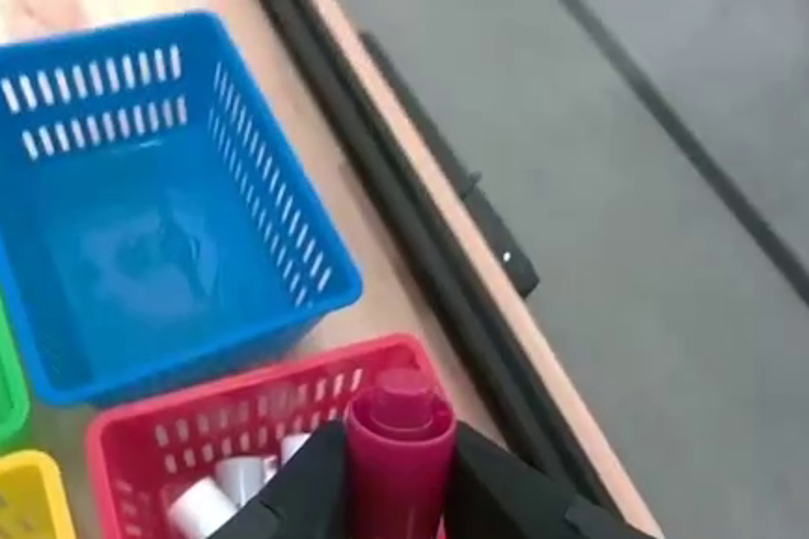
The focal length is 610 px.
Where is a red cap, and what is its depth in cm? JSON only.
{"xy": [401, 424], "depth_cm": 9.1}
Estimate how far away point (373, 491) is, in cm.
9.1
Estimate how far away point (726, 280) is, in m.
1.458
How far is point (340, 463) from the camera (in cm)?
8.8
